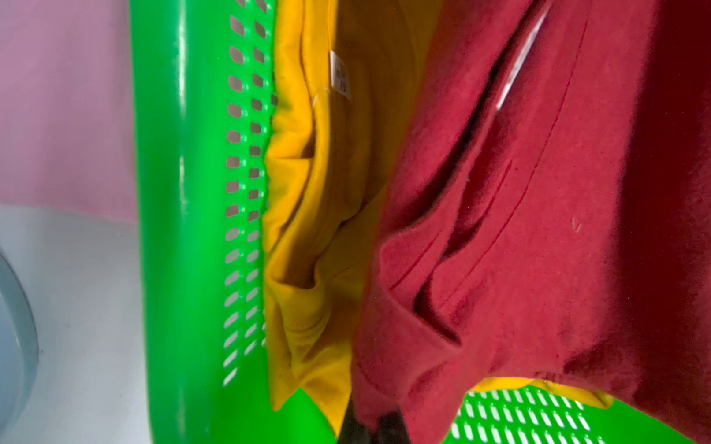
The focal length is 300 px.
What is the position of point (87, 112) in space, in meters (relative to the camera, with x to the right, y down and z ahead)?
(-0.134, -0.051, 0.161)

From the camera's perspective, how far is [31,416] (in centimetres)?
21.9

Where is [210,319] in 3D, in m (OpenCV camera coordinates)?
(-0.051, 0.033, 0.109)

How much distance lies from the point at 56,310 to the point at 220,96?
0.199 m

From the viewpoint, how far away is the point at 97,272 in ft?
0.636

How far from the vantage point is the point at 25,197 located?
175mm

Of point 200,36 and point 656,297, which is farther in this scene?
point 656,297

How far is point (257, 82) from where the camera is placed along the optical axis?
116 mm

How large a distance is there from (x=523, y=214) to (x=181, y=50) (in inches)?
4.78

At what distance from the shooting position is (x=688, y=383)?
0.367ft

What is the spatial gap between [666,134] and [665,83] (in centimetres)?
1.7

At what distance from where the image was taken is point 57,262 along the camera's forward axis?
0.194 metres

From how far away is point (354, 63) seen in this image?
0.472 feet

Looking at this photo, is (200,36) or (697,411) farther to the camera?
(697,411)

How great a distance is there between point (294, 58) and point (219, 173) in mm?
56

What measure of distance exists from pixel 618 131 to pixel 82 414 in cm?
34.7

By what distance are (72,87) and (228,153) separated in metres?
0.118

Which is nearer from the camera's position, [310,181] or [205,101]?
[205,101]

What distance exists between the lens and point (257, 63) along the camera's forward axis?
11.5 centimetres

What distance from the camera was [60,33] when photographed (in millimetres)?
156

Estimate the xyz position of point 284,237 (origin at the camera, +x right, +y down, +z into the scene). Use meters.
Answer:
(-0.029, 0.006, 0.126)
